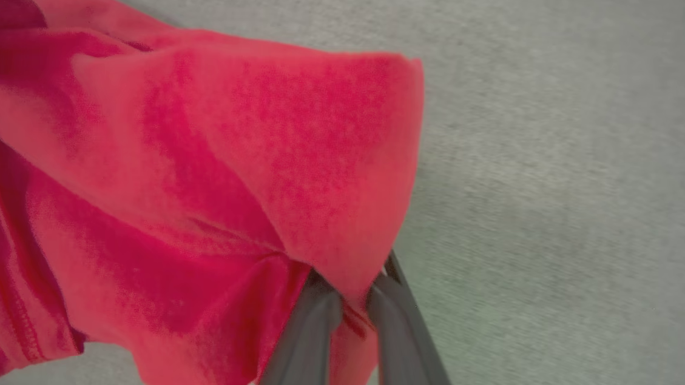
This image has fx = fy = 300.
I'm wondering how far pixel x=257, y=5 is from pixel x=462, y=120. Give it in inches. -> 5.1 in.
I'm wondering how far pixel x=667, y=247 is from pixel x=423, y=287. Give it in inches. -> 5.3 in.
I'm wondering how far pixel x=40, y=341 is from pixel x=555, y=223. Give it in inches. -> 10.0 in.
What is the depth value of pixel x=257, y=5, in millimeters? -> 163 mm.
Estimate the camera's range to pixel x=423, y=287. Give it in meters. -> 0.149 m.
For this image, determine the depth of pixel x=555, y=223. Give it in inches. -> 5.9 in.
